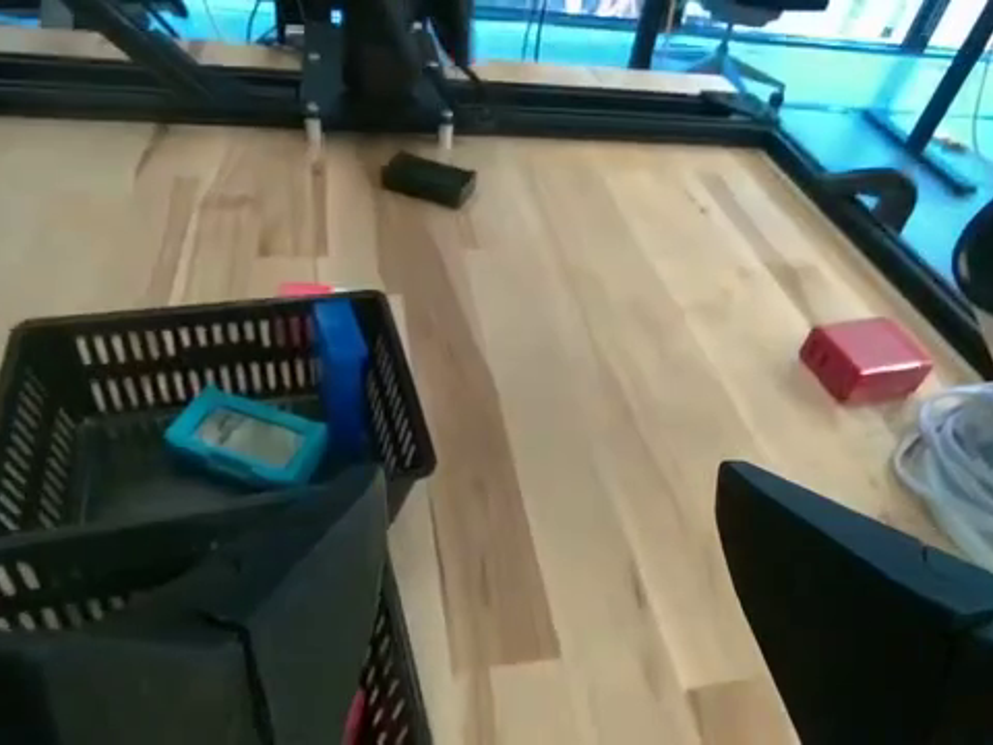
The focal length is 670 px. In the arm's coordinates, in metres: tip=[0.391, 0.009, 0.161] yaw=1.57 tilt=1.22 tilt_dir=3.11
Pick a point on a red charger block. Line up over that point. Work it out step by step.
Red charger block: at (863, 354)
Where the gripper would land: below the picture
Offset right in the picture ≈ 0.207 m
Offset up in the picture ≈ 0.225 m
Picture right, in the arm's axes = (cos(yaw), sin(yaw)) = (cos(1.57), sin(1.57)) = (0.001, 1.000)
Picture up, in the arm's axes = (-sin(yaw), cos(yaw)) = (-1.000, 0.001)
Move = offset right × picture right + offset up × picture up = 0.207 × (0.001, 1.000) + 0.225 × (-1.000, 0.001) = (-0.225, 0.207) m
Goal = tip + move = (0.391, 0.009) + (-0.225, 0.207) = (0.166, 0.216) m
Length of the move = √((-0.225)² + 0.207²) = 0.306 m
Already lined up (within 0.02 m)? 0.306 ≥ 0.02, so no
